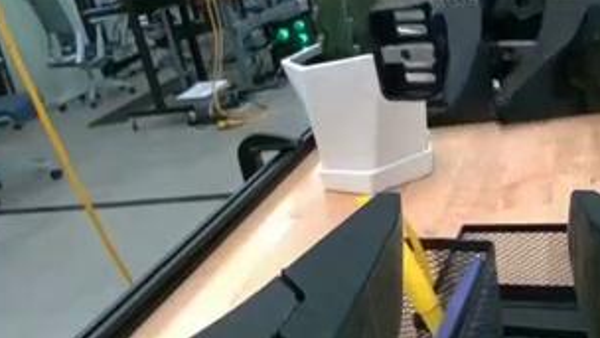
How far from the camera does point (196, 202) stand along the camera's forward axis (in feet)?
10.012

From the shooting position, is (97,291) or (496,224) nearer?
(496,224)

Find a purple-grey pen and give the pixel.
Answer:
[447,321]

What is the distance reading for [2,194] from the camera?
3.992 m

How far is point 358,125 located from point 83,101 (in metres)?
5.270

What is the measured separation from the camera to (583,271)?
9.2 cm

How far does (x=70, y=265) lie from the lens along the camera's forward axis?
2782 millimetres

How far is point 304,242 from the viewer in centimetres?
58.2

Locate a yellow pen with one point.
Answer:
(417, 277)

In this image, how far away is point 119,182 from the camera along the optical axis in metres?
3.597

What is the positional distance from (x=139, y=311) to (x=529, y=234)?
30.7 centimetres

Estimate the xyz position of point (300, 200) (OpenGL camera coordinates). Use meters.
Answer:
(0.004, -0.032, -0.676)

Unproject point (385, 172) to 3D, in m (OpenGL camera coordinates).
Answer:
(0.086, -0.004, -0.634)

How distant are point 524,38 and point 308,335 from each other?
0.945 ft

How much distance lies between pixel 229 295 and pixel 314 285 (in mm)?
473

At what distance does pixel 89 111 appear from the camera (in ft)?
17.333

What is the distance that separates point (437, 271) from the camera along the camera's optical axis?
0.360m

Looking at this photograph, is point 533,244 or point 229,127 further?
point 229,127

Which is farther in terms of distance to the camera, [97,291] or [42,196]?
[42,196]
